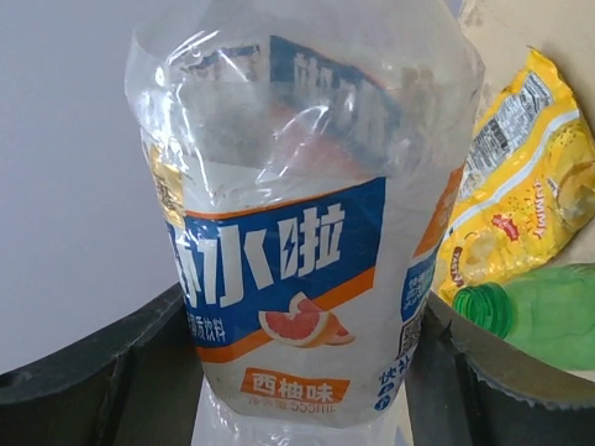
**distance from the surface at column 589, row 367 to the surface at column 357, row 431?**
About 185 millimetres.

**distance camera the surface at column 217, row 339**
About 103 millimetres.

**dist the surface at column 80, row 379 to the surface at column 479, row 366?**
About 62 millimetres.

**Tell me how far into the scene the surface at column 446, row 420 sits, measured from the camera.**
About 83 millimetres.

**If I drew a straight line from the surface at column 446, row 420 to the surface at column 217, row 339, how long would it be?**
About 48 millimetres.

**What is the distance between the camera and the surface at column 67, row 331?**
About 677 millimetres.

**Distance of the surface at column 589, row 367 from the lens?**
About 250 millimetres.

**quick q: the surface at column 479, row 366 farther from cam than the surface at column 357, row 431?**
No.

